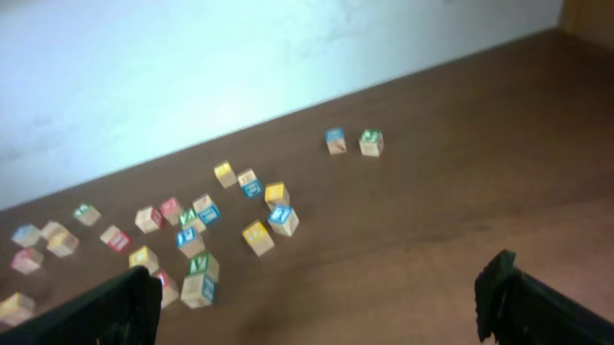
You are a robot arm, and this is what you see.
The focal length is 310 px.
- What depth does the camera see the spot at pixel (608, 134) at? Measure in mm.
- 432 millimetres
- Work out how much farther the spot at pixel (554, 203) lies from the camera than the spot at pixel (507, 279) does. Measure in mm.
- 300 millimetres
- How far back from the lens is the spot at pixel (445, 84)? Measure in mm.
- 633 millimetres
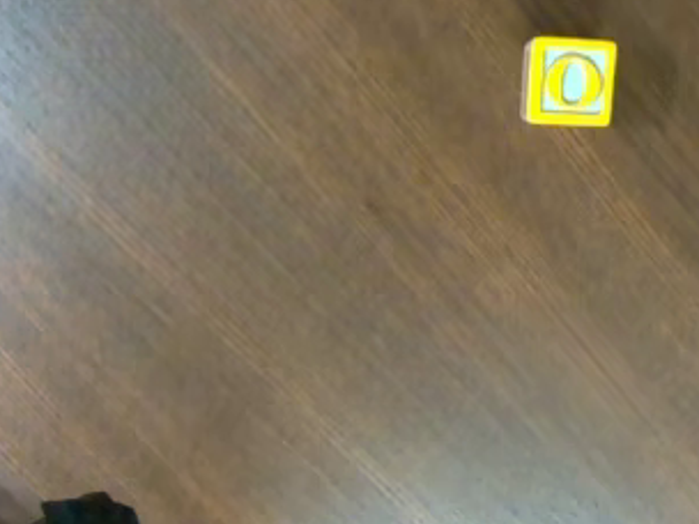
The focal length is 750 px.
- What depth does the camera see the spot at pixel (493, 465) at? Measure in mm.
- 327 millimetres
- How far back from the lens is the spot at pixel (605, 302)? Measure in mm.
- 304 millimetres
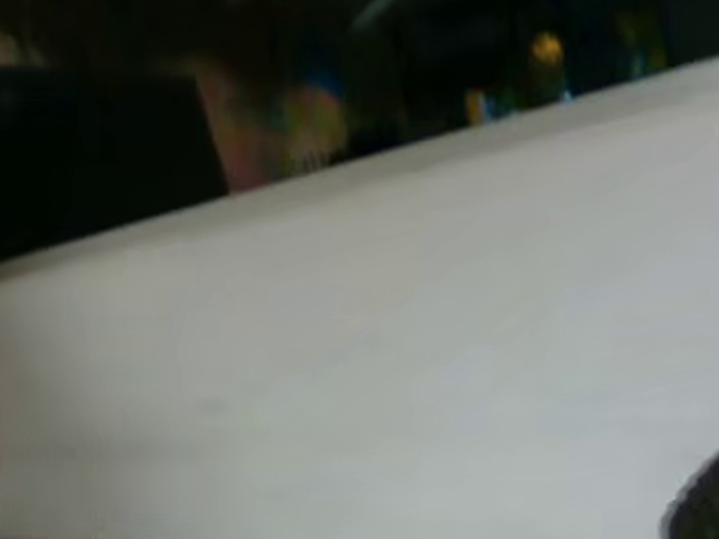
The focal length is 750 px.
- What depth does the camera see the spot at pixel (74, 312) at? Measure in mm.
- 901 millimetres
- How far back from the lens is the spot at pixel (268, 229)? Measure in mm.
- 760 millimetres
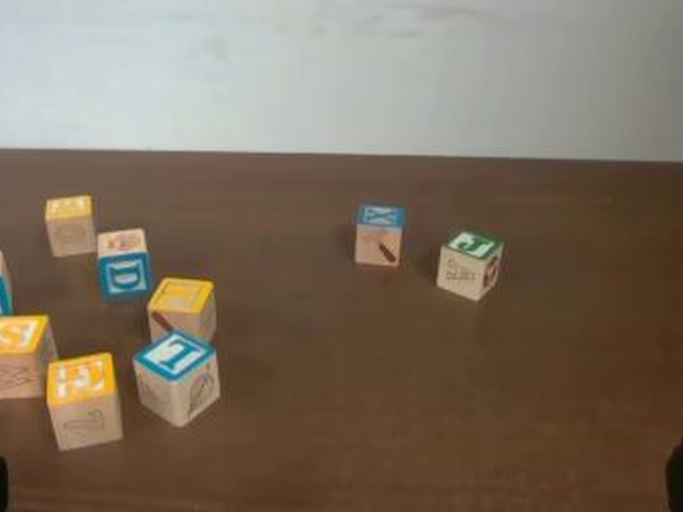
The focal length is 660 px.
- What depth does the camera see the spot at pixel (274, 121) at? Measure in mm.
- 620 millimetres
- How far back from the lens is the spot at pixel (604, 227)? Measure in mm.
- 527 millimetres
